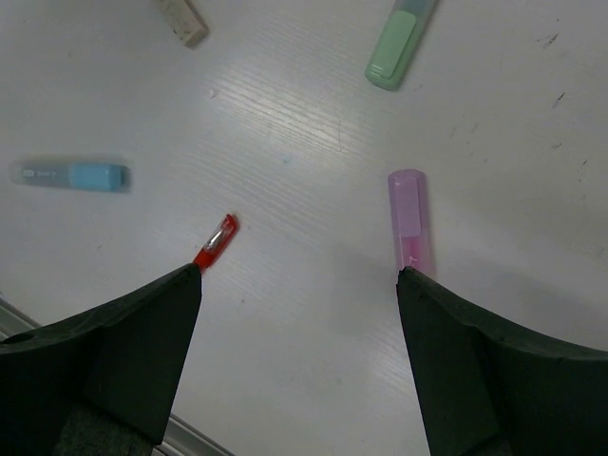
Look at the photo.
Q1. Are my fingertips within 200 millimeters of the lilac marker at column 408, row 197? Reply YES or NO.
A1. YES

Q2. Would moving the gripper 300 millimeters in its pointing direction leave it still before the green marker at column 402, row 33? Reply YES or NO.
A2. NO

Q3. Tell me the gap between the fingertips and the blue pen.
A3. About 244 millimeters

Q4. Suppose you drive the end effector forward by 500 millimeters. Would you still come up short of the beige eraser? Reply YES or NO.
A4. NO

Q5. lateral delta fingertips to the green marker at column 402, row 33
A5. Right 62 millimeters

Q6. Would you say the beige eraser is left or right of the gripper?
A6. Left

